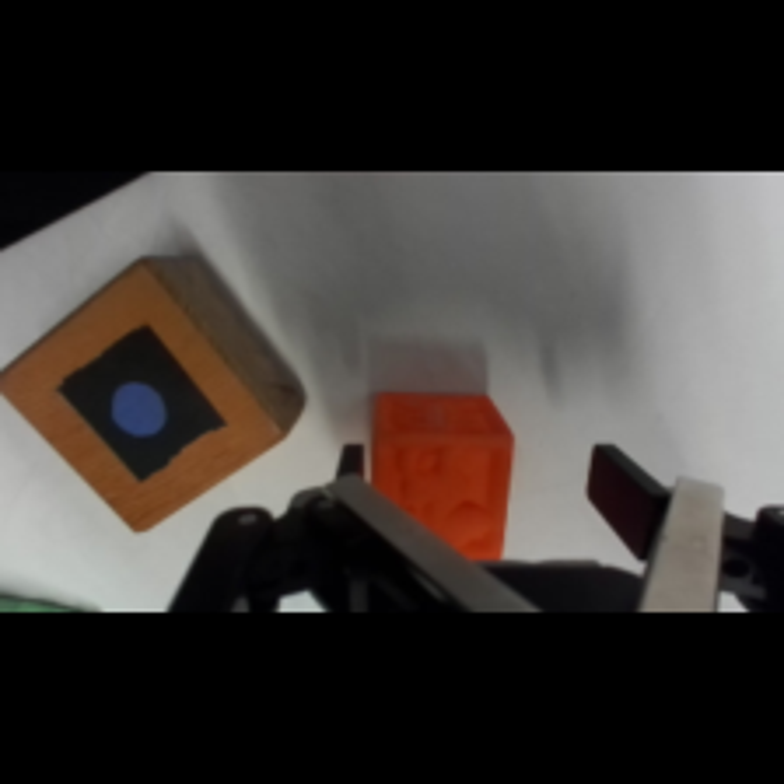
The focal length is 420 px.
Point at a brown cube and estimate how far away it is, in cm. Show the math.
Location: (159, 390)
Edges: (70, 464), (246, 320)
Apparent size = √((246 − 70)² + (464 − 320)²) = 227 px
Physical size ≈ 9.4 cm
Depth = focal length × physical size ÷ apparent size = 420 × 9.4 ÷ 227 = 17.4 cm
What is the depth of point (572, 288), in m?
0.19
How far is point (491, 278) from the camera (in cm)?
18.8
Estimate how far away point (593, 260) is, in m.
0.18
